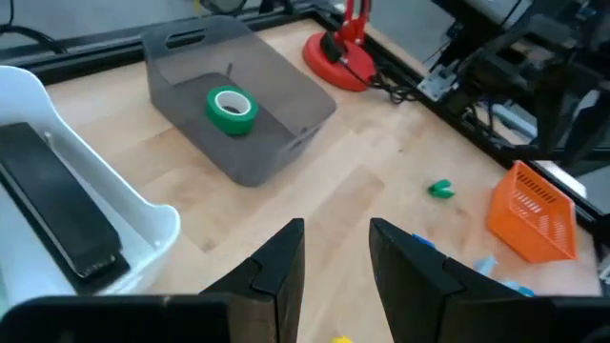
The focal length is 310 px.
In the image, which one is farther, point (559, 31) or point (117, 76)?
point (117, 76)

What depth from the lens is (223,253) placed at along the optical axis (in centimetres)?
29.4

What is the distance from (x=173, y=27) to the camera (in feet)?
1.149

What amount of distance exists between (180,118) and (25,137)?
0.443 feet

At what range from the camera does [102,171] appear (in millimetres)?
246

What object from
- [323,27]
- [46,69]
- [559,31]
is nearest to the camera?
[559,31]

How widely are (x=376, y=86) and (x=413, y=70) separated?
5.82 inches

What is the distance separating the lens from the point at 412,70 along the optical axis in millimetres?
669

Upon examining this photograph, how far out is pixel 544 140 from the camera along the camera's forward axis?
283mm

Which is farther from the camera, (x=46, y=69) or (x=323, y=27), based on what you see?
(x=323, y=27)

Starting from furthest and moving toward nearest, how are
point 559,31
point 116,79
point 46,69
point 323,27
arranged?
point 323,27 → point 116,79 → point 46,69 → point 559,31

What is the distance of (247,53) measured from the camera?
0.414 meters

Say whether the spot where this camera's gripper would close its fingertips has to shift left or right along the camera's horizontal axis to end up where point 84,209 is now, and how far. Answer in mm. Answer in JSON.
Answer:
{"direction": "left", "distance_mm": 165}

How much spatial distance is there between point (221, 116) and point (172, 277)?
0.606 ft

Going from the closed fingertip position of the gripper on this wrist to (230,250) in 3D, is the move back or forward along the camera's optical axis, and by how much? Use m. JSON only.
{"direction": "forward", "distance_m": 0.189}

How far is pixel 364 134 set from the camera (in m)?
0.496

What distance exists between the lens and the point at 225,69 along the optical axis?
441 mm

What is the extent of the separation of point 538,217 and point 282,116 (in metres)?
0.482

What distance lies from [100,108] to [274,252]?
13.86 inches

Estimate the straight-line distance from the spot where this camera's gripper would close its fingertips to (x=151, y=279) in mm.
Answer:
189

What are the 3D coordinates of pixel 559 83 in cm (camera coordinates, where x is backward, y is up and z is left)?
(-27.4, 8.2, -22.6)

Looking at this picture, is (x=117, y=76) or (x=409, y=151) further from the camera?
(x=409, y=151)

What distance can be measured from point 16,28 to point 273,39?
113.7 centimetres

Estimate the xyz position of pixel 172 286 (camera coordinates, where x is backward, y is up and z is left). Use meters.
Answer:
(-0.260, -0.095, 0.115)

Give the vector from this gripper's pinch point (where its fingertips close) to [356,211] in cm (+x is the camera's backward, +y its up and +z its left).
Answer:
(-28.3, -2.7, -5.3)

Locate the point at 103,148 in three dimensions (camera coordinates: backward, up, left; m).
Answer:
(-0.310, 0.027, 0.207)

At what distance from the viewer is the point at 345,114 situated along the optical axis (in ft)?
1.671
